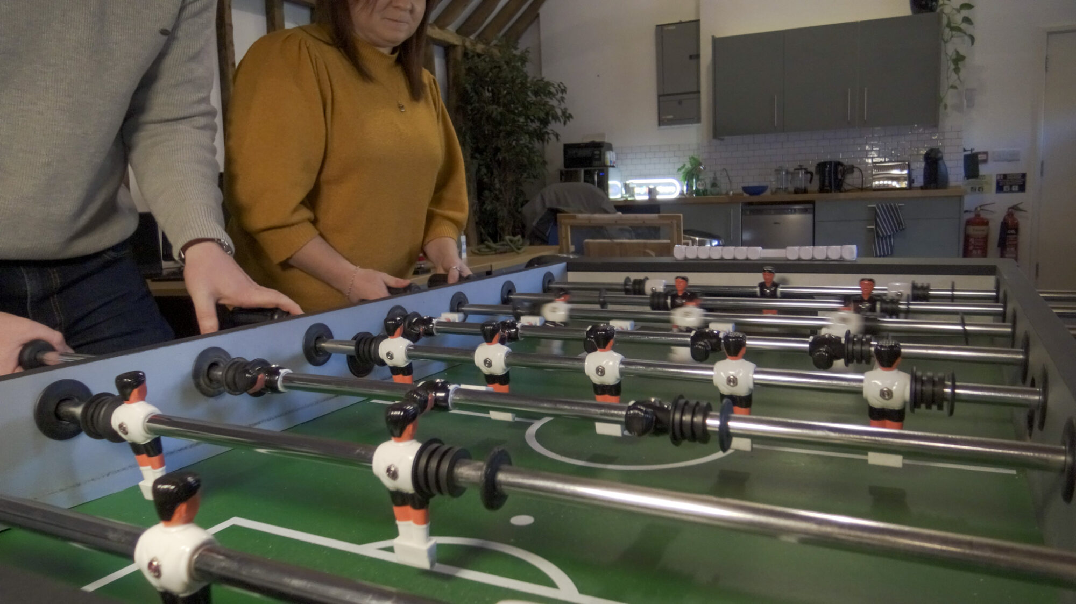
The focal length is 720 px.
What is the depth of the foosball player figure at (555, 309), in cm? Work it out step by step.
Endpoints: (559, 290), (559, 325)
Real size ≈ 6.7 cm
Apparent size = 325 - 290 = 35 px
Distance = focal length · real size / apparent size = 720 · 6.7 / 35 = 137.8 cm
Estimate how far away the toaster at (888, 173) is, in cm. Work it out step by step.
Endpoints: (870, 176), (911, 174)
Real size ≈ 34.1 cm
Apparent size = √((911 - 870)² + (176 - 174)²) = 41 px
Distance = focal length · real size / apparent size = 720 · 34.1 / 41 = 598.8 cm
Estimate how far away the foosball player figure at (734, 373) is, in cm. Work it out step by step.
Endpoints: (743, 333), (734, 412)
Real size ≈ 8.9 cm
Apparent size = √((743 - 734)² + (412 - 333)²) = 80 px
Distance = focal length · real size / apparent size = 720 · 8.9 / 80 = 80.1 cm
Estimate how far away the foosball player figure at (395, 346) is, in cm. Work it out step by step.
Endpoints: (396, 316), (395, 382)
Real size ≈ 9.4 cm
Apparent size = √((396 - 395)² + (382 - 316)²) = 66 px
Distance = focal length · real size / apparent size = 720 · 9.4 / 66 = 102.5 cm
